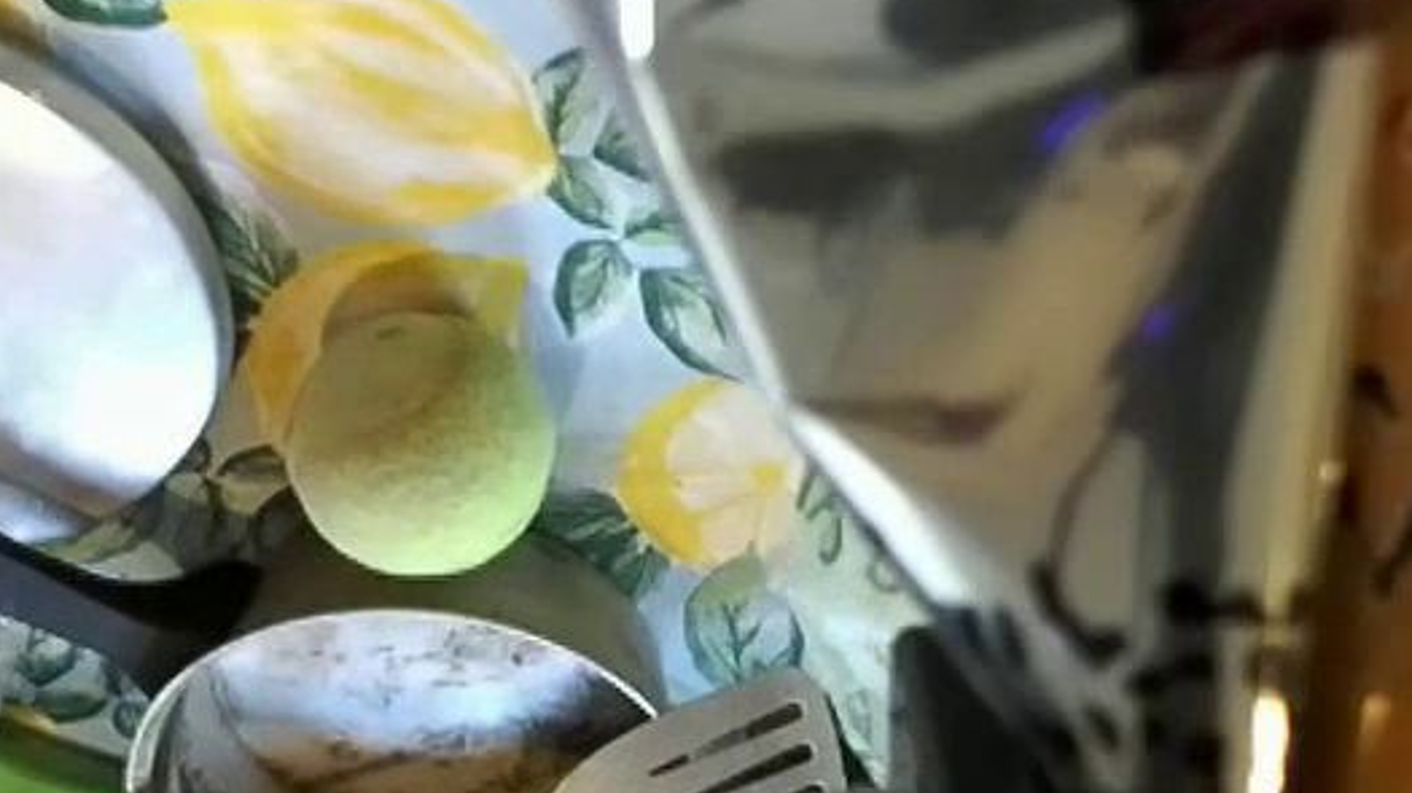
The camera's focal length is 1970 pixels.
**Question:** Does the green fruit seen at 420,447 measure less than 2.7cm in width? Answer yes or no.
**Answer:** No.

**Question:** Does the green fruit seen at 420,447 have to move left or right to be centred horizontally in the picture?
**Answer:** Right.

